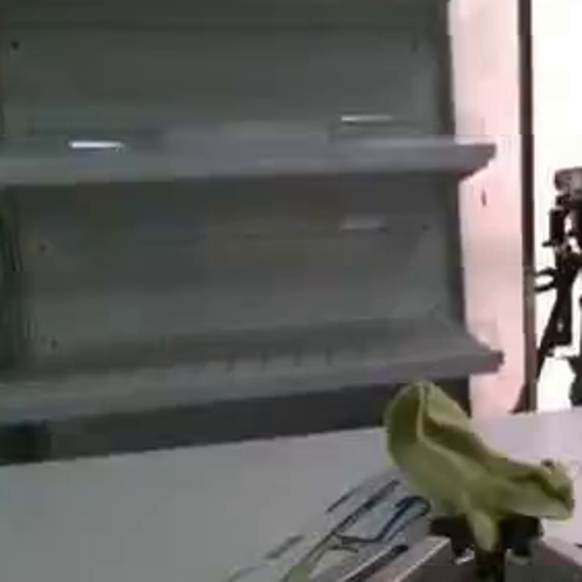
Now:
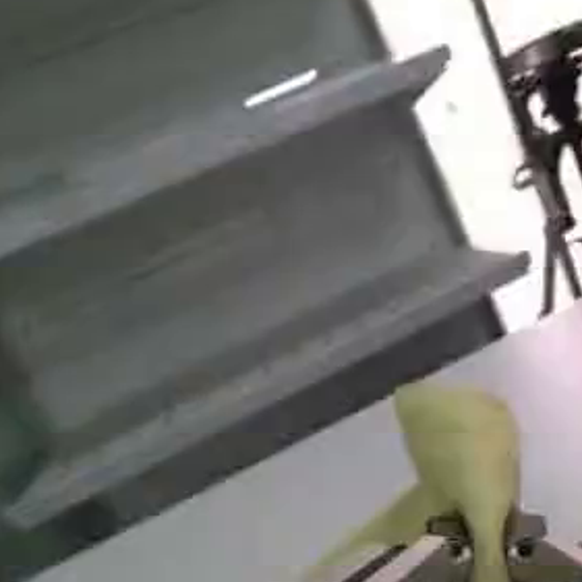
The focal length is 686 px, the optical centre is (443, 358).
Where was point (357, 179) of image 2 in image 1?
[387, 229]
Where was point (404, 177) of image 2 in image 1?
[430, 243]
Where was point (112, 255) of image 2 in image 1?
[143, 216]
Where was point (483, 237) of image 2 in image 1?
[483, 322]
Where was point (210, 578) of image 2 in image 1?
[32, 532]
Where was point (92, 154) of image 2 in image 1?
[161, 123]
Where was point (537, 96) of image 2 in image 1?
[570, 217]
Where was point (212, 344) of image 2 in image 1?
[199, 327]
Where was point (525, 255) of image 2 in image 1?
[500, 354]
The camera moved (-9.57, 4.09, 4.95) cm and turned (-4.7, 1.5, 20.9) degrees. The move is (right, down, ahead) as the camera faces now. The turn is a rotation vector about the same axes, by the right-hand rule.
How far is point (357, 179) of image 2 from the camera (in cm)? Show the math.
Match in image 1: (387, 229)
Lens distortion: small
With the camera's turn undone = (387, 229) rotated by (4.7, -1.5, -20.9) degrees = (315, 203)
Parallax in x = 315 - 357 = -42 px
Pixels from centre = 315 - 443 = -128 px
Depth = (focal length * move right - pixels from centre * move ahead) / parallax = (686 * (-9.57) - (-128) * 4.95) / (-42) = (-6565.02 - (-633.6)) / (-42) = -5931.42 / (-42) = 141.2 cm
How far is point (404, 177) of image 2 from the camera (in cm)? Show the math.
Match in image 1: (430, 243)
Lens distortion: small
With the camera's turn undone = (430, 243) rotated by (4.7, -1.5, -20.9) degrees = (361, 201)
Parallax in x = 361 - 404 = -43 px
Pixels from centre = 361 - 443 = -82 px
Depth = (focal length * move right - pixels from centre * move ahead) / parallax = (686 * (-9.57) - (-82) * 4.95) / (-43) = (-6565.02 - (-405.9)) / (-43) = -6159.12 / (-43) = 143.2 cm
